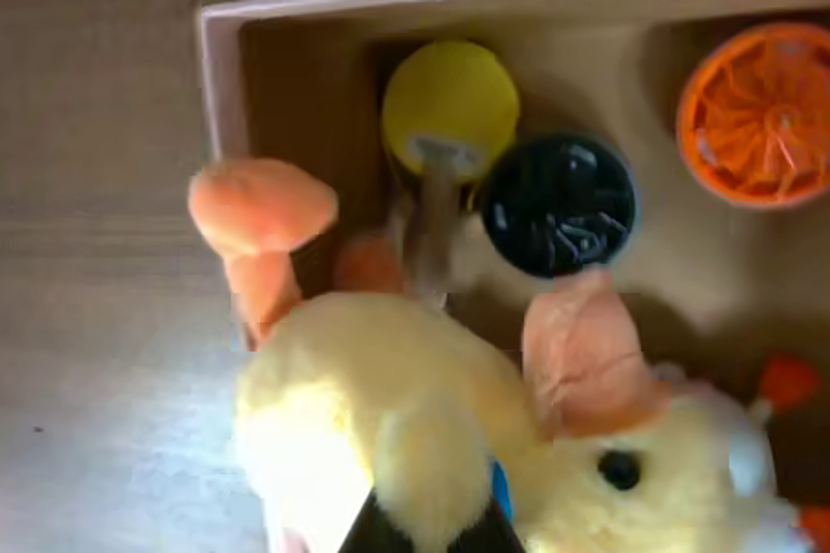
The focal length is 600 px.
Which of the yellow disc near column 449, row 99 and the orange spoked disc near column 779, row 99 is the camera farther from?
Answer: the yellow disc
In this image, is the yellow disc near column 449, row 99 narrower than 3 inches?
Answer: yes
